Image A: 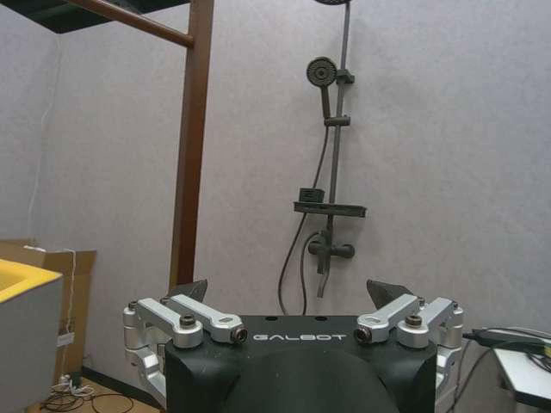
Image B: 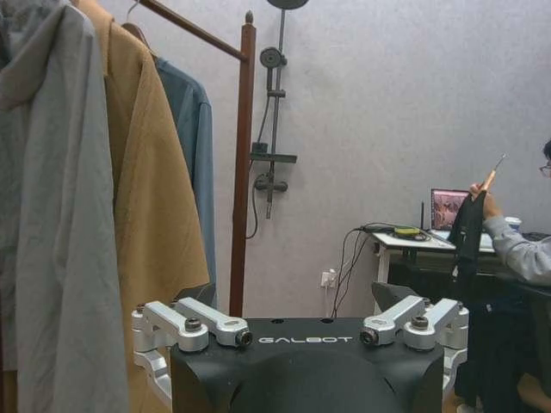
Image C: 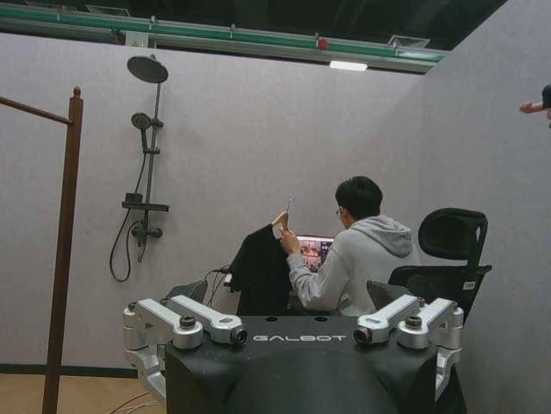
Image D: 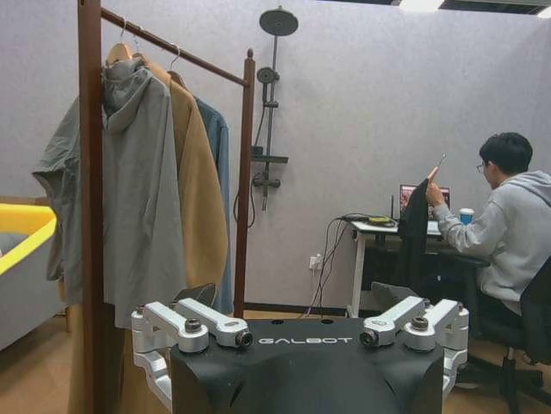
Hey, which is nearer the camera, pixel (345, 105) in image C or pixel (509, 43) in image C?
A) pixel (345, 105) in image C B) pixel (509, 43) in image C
B
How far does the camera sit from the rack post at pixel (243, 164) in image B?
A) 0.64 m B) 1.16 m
B
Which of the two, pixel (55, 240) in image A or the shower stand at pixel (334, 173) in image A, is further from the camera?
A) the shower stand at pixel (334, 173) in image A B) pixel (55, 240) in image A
B
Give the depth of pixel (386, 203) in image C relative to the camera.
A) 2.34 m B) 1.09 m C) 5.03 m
A
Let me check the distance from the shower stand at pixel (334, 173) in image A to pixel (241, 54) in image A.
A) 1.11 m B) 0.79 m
B
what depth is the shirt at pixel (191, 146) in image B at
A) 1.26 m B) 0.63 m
B
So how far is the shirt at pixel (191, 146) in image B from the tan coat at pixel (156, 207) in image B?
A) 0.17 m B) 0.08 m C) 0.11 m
A
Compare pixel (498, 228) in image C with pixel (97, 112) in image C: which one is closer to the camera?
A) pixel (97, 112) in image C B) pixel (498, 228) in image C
B
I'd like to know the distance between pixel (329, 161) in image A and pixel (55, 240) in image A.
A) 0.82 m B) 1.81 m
B
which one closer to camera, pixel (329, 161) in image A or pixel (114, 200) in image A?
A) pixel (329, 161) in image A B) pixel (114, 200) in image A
A
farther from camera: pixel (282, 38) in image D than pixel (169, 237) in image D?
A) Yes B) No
A
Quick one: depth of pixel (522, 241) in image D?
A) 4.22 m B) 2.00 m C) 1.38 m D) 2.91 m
C
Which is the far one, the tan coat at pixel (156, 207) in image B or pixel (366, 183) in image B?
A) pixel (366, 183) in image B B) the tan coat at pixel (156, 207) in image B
A
